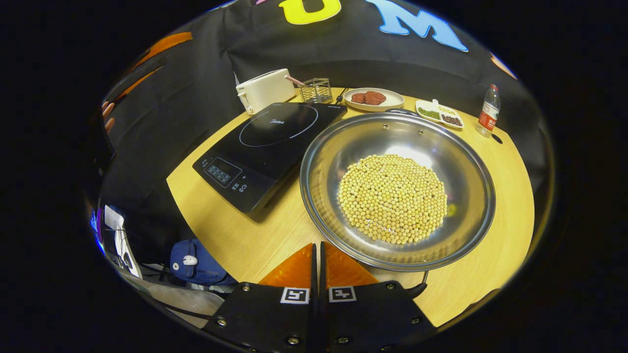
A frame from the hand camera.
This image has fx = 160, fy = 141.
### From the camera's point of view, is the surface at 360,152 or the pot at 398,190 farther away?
The surface at 360,152

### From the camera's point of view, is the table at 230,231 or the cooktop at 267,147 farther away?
The cooktop

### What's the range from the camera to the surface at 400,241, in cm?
Approximately 16.2 cm

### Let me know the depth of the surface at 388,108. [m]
Approximately 0.367 m

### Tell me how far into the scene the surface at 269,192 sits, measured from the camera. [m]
Approximately 0.221 m

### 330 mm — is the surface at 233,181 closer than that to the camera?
Yes

